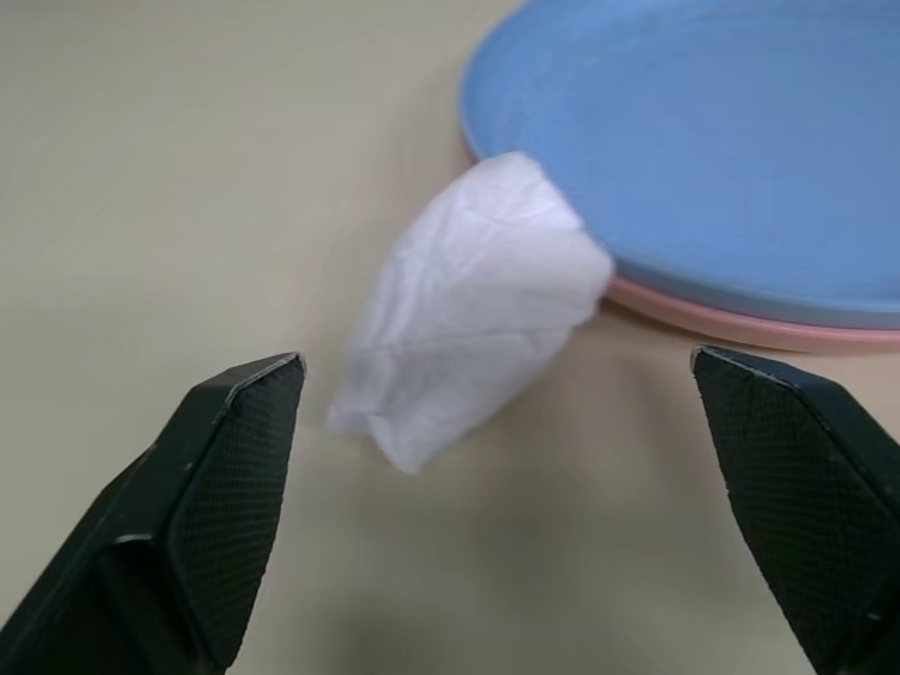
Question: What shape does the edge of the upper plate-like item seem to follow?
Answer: Its edge follows a rounded curve.

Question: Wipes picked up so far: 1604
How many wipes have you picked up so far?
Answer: 1604 wipes

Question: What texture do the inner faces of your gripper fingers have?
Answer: Fine, ridged grid-like texture

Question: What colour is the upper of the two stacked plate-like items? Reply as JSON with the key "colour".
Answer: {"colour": "blue"}

Question: length the tissue seen at (473, 308) please
I need it in m.
Answer: About 0.072 metres

